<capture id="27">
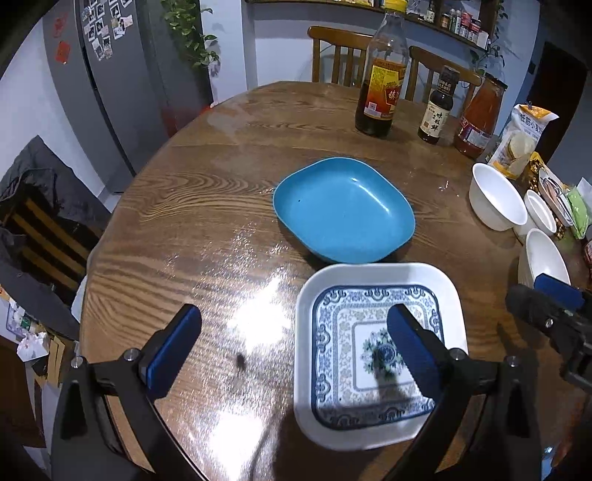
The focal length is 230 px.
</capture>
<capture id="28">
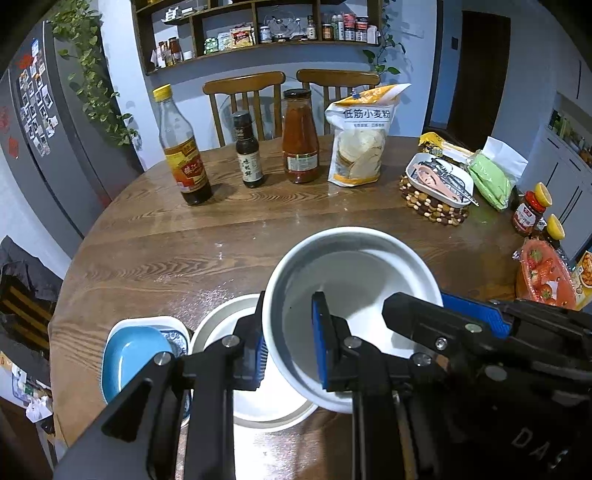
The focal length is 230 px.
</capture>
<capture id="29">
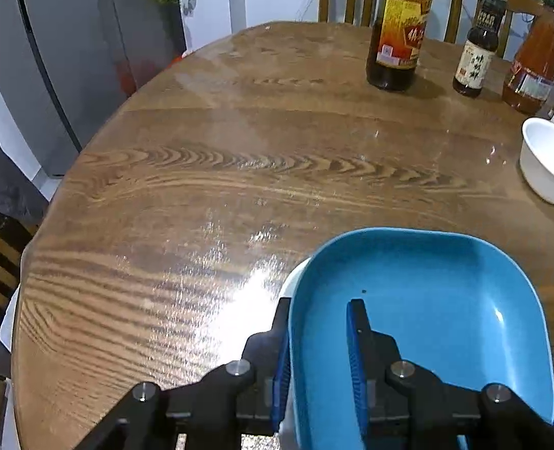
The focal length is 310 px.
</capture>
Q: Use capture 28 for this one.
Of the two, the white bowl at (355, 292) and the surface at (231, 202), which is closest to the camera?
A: The white bowl at (355, 292), I think.
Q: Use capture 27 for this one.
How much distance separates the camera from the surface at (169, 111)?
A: That's 84.3 centimeters.
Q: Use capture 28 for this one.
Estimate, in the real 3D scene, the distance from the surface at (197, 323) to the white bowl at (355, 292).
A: It comes to 23.1 centimeters.
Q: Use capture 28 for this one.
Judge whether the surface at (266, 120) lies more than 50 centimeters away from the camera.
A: Yes
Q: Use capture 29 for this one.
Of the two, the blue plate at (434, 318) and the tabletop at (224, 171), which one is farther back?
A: The tabletop sits farther back.
